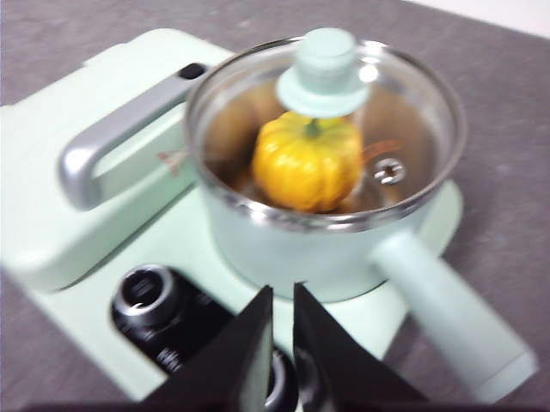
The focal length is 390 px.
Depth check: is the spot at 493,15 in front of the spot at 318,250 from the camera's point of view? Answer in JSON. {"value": false}
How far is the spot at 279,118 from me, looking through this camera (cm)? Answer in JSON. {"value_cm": 28.6}
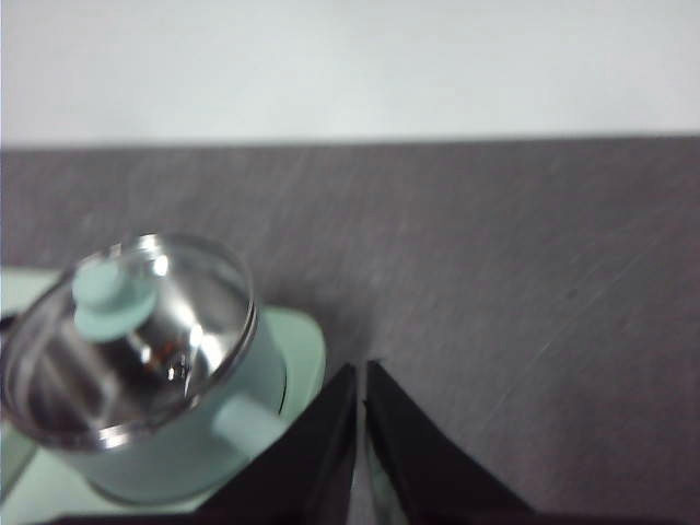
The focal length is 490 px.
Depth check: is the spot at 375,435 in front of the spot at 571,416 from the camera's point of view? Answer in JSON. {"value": true}
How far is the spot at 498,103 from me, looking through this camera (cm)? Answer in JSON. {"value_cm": 64.7}
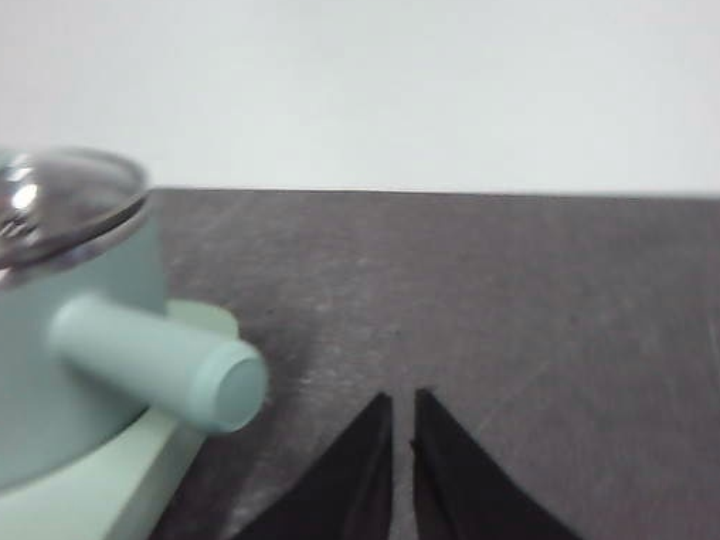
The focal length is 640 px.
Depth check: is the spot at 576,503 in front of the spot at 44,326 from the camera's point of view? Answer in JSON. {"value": false}
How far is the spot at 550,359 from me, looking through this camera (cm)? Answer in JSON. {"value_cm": 41.3}
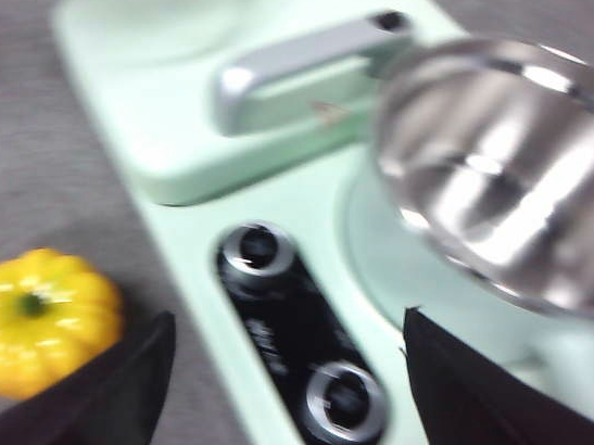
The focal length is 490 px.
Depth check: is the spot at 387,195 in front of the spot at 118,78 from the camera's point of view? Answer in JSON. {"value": true}
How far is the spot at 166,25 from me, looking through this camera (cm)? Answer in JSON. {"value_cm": 31.8}
